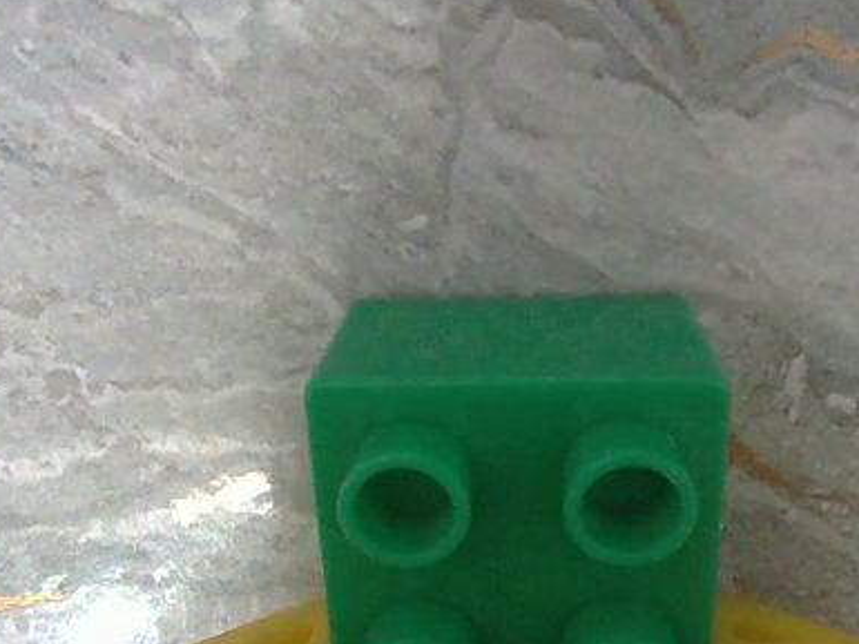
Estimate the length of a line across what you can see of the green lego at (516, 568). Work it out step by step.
True size ≈ 3.2 cm
Edge pixels: (324, 568), (717, 568)
Size in the image = 717 − 324 = 393 px
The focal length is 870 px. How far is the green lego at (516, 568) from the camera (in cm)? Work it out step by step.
Distance from the camera = focal length × true size ÷ size in the image = 870 × 3.2 ÷ 393 = 7.1 cm
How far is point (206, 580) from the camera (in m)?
0.10
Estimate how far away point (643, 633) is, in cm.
7.0
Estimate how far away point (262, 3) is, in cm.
7.5
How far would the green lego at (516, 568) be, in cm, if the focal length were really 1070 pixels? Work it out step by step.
Distance from the camera = focal length × true size ÷ size in the image = 1070 × 3.2 ÷ 393 = 8.7 cm
